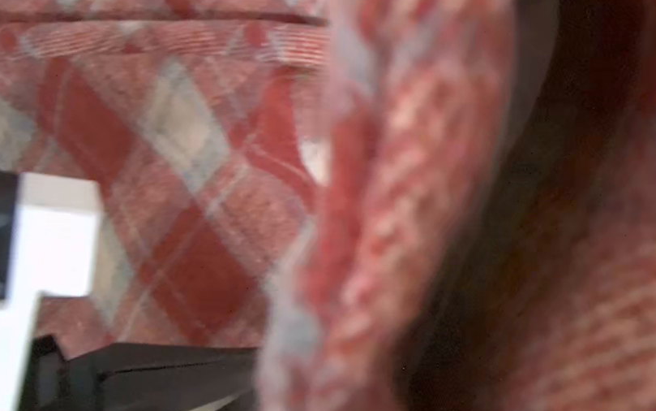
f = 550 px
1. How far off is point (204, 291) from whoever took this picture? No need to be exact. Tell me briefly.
Roughly 30 cm from the viewpoint.
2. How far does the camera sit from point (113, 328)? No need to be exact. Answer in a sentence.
It's roughly 34 cm from the lens.
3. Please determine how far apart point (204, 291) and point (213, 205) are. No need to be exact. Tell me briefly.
Straight line: 4 cm.
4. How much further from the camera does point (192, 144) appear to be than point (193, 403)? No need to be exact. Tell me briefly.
7 cm behind.
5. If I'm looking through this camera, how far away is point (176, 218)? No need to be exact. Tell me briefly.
31 cm.
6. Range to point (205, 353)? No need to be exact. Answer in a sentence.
It's about 25 cm away.
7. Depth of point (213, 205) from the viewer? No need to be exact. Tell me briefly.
Approximately 29 cm.
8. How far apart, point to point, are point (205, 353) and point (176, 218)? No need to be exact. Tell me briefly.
Close to 8 cm.
